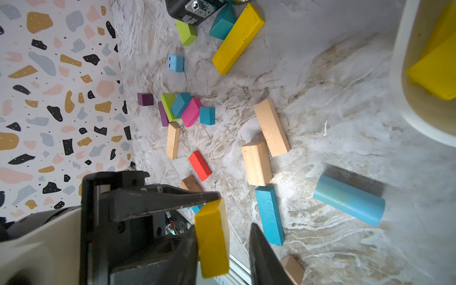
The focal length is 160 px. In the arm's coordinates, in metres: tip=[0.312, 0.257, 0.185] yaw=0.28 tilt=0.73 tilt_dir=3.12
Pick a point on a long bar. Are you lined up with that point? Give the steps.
Long bar: pixel (237, 38)
Where the gripper would land, going straight down: (225, 232)
Gap right in the picture ≈ -0.104 m (as if seen from straight overhead; perspective puts the point's pixel right of the landing spot)
Gap up in the picture ≈ 0.146 m
Picture right, in the arm's axes = (cos(yaw), sin(yaw)) = (cos(0.28), sin(0.28)) = (0.961, 0.276)
Picture up, in the arm's axes = (-sin(yaw), cos(yaw)) = (-0.276, 0.961)
Move = gap right * picture right + gap up * picture up = -0.104 * (0.961, 0.276) + 0.146 * (-0.276, 0.961) = (-0.140, 0.112) m
Goal = tip + move = (0.312, 0.257) + (-0.140, 0.112) = (0.172, 0.369) m
Distance to move = sqrt((-0.140)^2 + 0.112^2) = 0.179 m
Lined up (within 0.02 m)? 0.179 >= 0.02, so no
